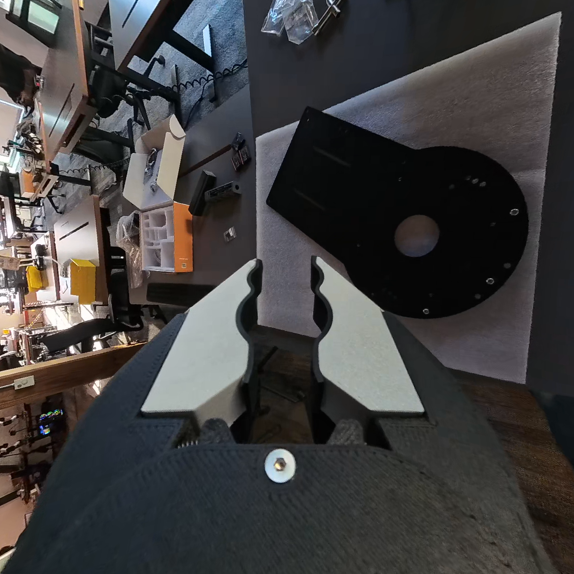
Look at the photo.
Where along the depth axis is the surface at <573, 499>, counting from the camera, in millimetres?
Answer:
917 millimetres.
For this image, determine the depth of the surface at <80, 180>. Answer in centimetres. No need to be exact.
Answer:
388 centimetres.
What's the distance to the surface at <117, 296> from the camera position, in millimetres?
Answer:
2200 millimetres.
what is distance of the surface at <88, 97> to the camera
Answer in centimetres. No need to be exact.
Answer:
178 centimetres.
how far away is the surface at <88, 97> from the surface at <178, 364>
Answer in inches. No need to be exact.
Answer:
100 inches.
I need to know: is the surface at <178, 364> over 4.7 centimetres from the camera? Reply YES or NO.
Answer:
YES.
